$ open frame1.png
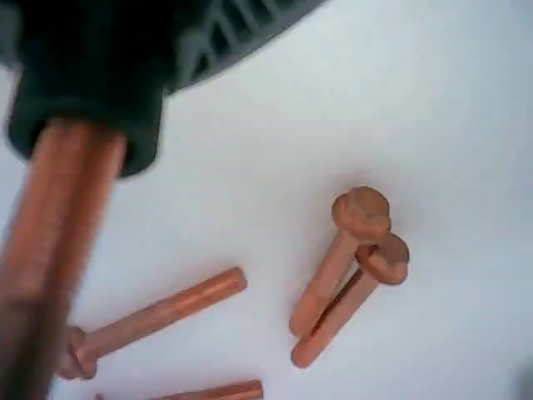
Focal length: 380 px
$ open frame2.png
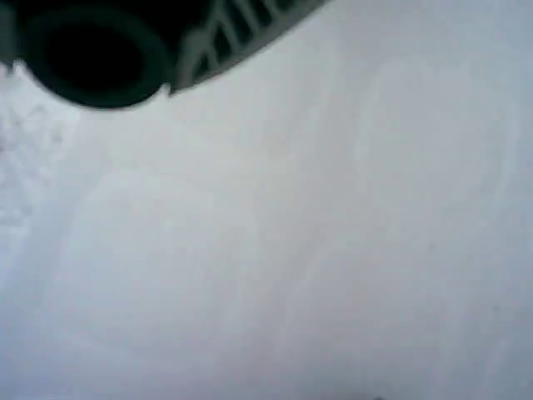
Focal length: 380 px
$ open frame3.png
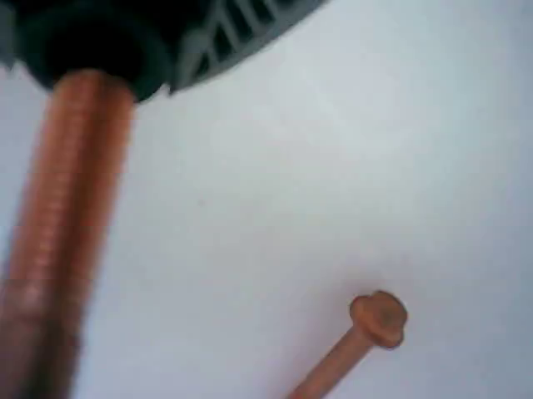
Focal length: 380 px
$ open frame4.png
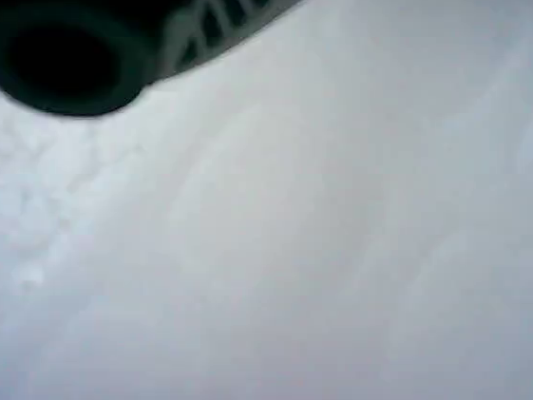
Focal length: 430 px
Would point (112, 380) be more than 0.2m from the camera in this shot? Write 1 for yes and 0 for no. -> 1
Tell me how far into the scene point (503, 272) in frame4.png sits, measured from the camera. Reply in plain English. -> Approximately 0.282m.
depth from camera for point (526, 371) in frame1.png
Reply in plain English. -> The depth is 0.174m.
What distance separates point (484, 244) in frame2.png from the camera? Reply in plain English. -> About 0.247m from the camera.
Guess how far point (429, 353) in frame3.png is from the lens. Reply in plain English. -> It's roughly 0.195m from the lens.
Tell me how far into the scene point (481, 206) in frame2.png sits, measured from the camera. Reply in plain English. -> It's about 0.244m away.
